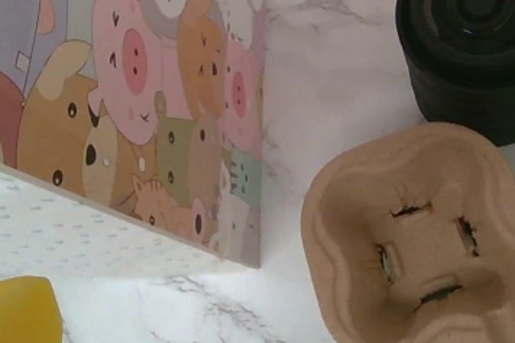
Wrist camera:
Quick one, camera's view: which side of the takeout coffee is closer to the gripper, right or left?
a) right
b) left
b

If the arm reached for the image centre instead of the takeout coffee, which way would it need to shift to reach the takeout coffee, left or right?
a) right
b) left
a

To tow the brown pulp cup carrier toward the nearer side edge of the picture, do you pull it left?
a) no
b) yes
a

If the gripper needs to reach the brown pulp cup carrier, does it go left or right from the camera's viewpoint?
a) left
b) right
b

